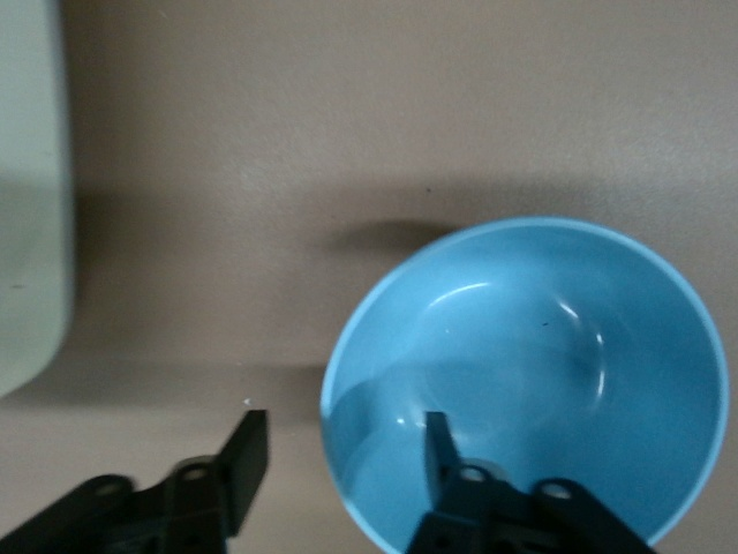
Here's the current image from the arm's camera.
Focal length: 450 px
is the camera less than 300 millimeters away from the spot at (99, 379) yes
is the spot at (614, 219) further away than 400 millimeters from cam no
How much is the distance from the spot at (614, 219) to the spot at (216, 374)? It comes to 186 millimeters.
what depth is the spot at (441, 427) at Around 144 millimeters.
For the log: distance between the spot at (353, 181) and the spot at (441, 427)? That's roughly 102 millimeters.
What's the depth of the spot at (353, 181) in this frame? It's roughly 185 millimeters from the lens.
